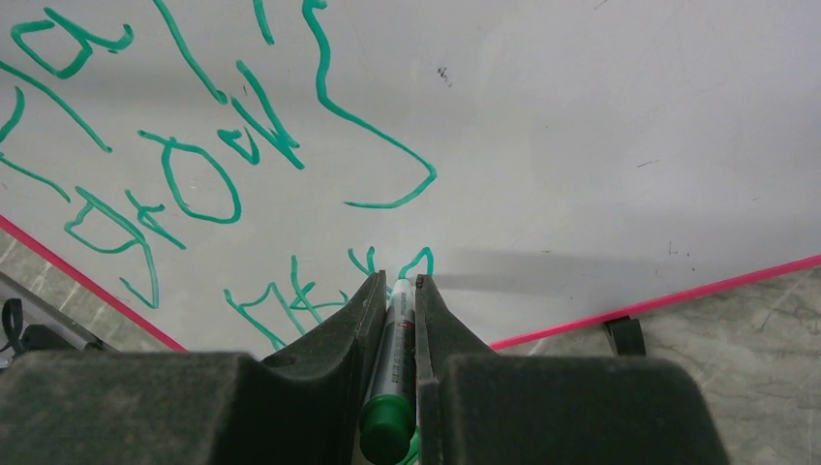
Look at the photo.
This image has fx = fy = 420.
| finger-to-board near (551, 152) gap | 7.2 centimeters |
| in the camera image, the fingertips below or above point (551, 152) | below |
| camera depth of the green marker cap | 7.6 centimeters |
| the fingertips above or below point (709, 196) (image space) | below |
